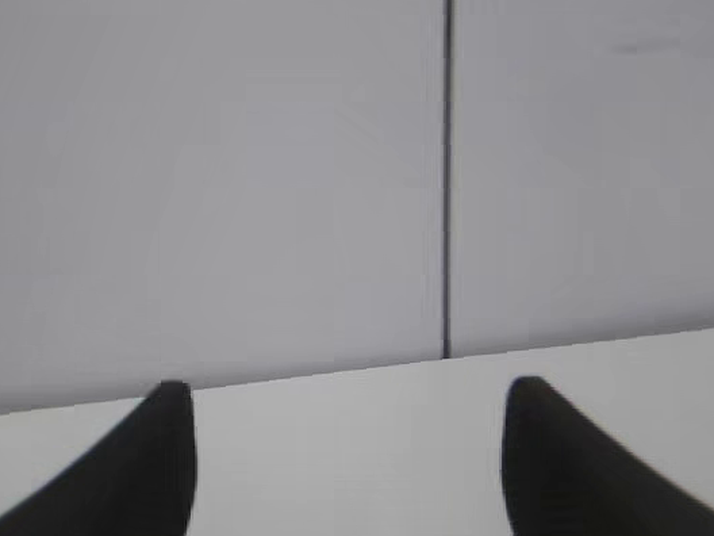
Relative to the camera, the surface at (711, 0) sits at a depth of 43.4 centimeters.
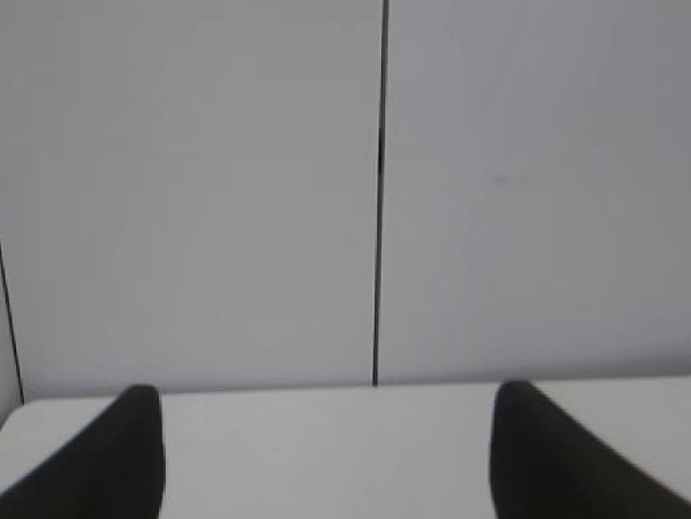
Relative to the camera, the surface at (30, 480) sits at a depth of 8.6 centimeters.
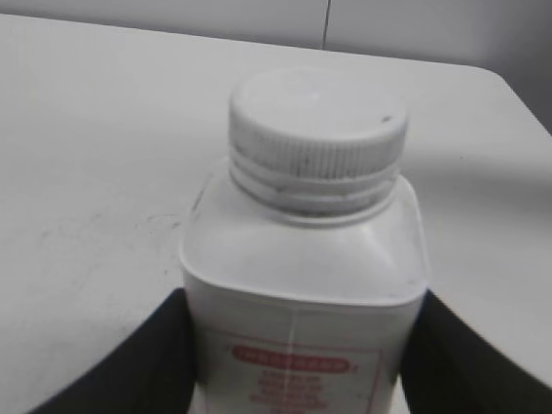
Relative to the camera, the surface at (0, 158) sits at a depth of 30.8 centimeters.
